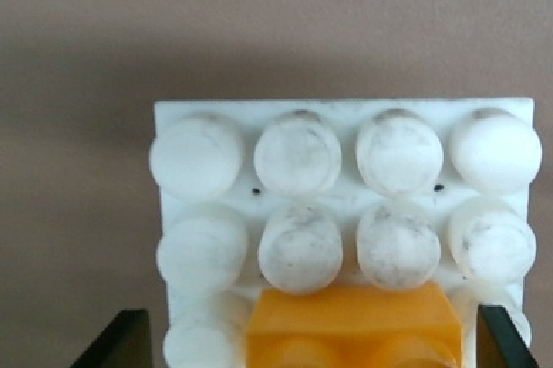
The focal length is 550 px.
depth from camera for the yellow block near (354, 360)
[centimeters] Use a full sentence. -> From the look of it, the yellow block near (354, 360) is 15.2 cm from the camera.
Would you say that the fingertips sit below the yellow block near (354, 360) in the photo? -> No.
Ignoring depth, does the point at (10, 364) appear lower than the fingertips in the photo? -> Yes.
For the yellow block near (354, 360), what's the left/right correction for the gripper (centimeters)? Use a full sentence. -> Relative to the jaws, the side-to-side position of the yellow block near (354, 360) is 1.1 cm to the right.
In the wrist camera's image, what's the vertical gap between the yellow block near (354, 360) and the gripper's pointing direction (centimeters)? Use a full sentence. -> To line the gripper up with the yellow block near (354, 360) in its own frame, it must move 0.6 cm down.
